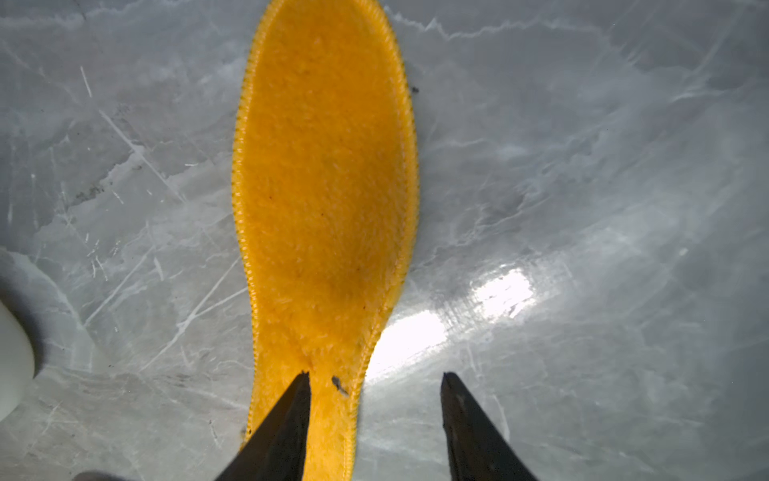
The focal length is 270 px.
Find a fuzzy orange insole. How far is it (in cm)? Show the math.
Pixel: (327, 182)
Edge pixels: (239, 240), (413, 240)
Span in the image = 413 - 239 = 174 px
Real span ≈ 8.1 cm
Distance from the camera = focal length × real span / span in the image = 270 × 8.1 / 174 = 12.6 cm
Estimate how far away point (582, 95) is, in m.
0.10
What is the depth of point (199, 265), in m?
0.14
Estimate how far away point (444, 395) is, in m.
0.09
